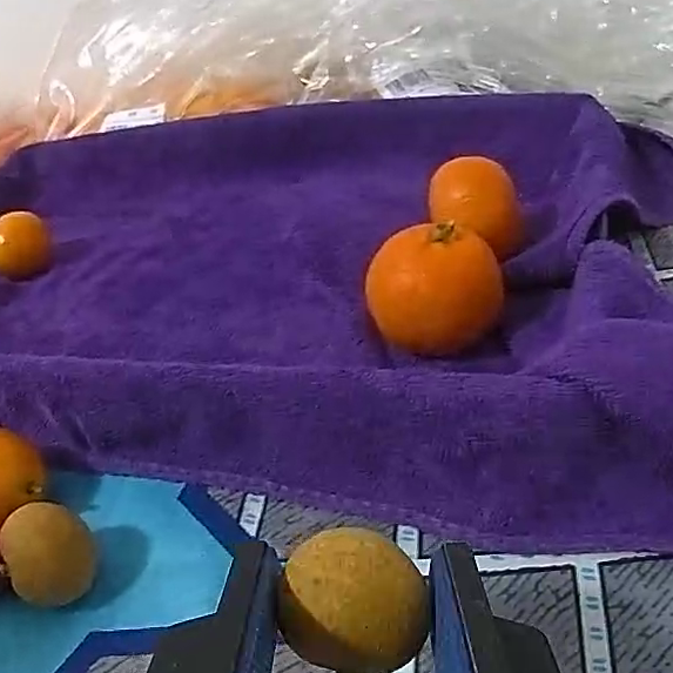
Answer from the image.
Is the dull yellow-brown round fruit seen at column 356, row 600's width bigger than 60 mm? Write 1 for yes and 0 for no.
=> 0
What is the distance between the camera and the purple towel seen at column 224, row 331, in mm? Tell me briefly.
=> I'd estimate 256 mm.
